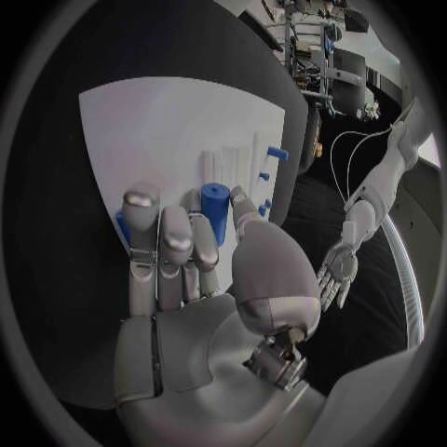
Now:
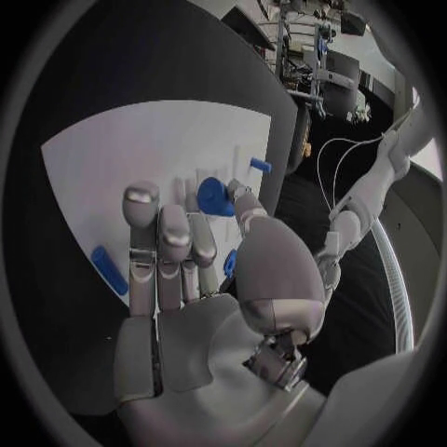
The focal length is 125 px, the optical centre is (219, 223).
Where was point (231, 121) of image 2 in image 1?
[249, 107]
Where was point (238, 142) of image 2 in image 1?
[255, 128]
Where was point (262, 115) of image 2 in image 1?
[276, 106]
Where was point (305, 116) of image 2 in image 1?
[316, 116]
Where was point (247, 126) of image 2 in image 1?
[263, 114]
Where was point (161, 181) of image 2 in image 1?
[185, 152]
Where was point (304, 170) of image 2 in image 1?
[315, 172]
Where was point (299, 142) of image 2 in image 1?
[310, 143]
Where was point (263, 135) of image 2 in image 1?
[277, 126]
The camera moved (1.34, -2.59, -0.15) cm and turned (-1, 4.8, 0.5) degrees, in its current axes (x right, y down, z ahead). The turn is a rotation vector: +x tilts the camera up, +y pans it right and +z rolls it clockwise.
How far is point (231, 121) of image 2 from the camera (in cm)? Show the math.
In image 1: (249, 107)
Lens distortion: too large to triangulate
Depth ≈ 16.0 cm
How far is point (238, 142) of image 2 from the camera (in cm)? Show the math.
In image 1: (255, 128)
Lens distortion: too large to triangulate
Depth ≈ 19.0 cm
